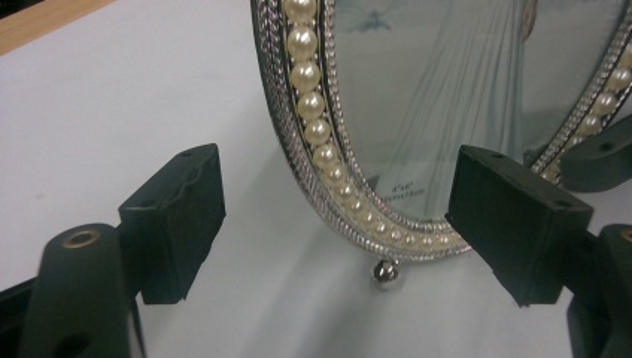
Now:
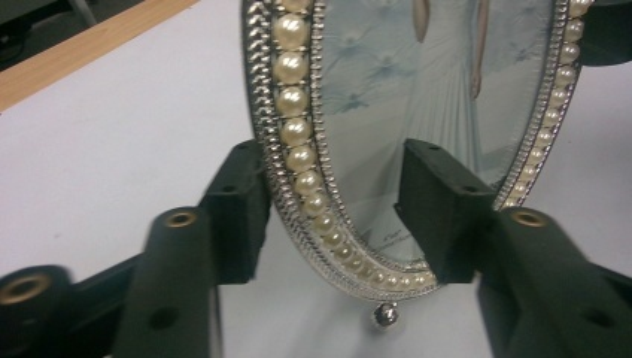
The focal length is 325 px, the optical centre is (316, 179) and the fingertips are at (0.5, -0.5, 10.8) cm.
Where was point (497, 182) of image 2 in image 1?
[535, 150]
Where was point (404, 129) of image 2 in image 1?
[431, 65]
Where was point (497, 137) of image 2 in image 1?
[544, 96]
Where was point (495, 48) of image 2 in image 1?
out of view
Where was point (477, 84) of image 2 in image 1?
[530, 22]
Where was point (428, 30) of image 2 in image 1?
out of view
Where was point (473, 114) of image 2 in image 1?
[518, 60]
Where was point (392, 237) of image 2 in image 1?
[403, 189]
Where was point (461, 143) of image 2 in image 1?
[498, 94]
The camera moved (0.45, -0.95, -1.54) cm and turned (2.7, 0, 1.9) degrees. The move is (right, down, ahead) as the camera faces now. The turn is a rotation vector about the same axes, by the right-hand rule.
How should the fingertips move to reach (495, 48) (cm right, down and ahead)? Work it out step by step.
In image 1: out of view, so can't triangulate
Depth by eye ≈ 12.0 cm
Right of the camera = (x − centre x) × depth / focal length = (495 − 316) × 12.0 / 325 = 6.6 cm
Down from the camera = (y − centre y) × depth / focal length = (48 − 179) × 12.0 / 325 = -4.8 cm
From the fingertips = (right, down, depth) − fingertips = (6.6, -4.8, 12.0) − (0.5, -0.5, 10.8) = (6.1, -4.3, 1.2) cm
Between the fingers? no
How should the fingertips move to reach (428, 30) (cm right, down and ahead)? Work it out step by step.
In image 1: out of view, so can't triangulate
Depth by eye ≈ 10.1 cm
Right of the camera = (x − centre x) × depth / focal length = (428 − 316) × 10.1 / 325 = 3.5 cm
Down from the camera = (y − centre y) × depth / focal length = (30 − 179) × 10.1 / 325 = -4.6 cm
From the fingertips = (right, down, depth) − fingertips = (3.5, -4.6, 10.1) − (0.5, -0.5, 10.8) = (3.0, -4.1, -0.7) cm
Between the fingers? no
